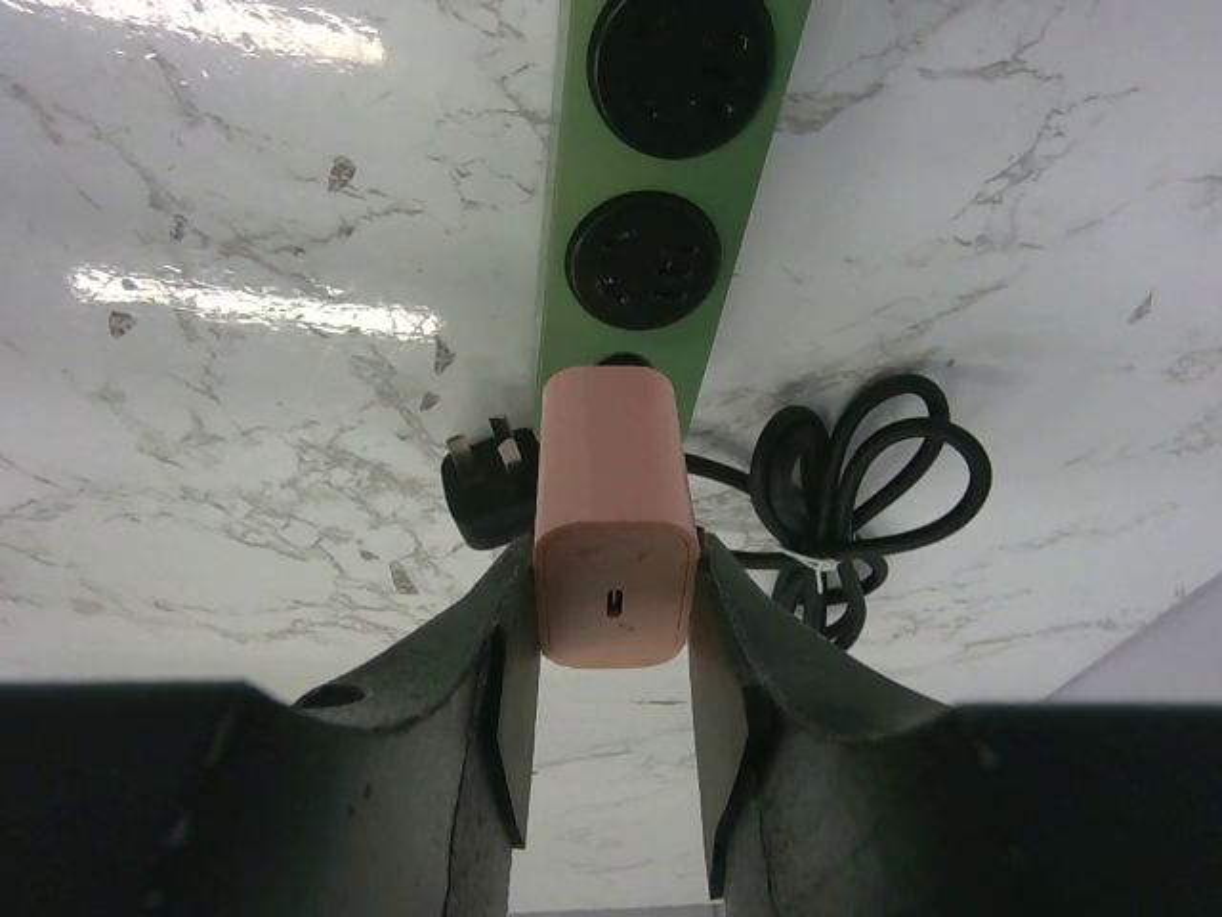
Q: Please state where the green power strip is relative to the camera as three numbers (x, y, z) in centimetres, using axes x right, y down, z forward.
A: -0.6, -6.3, 16.0
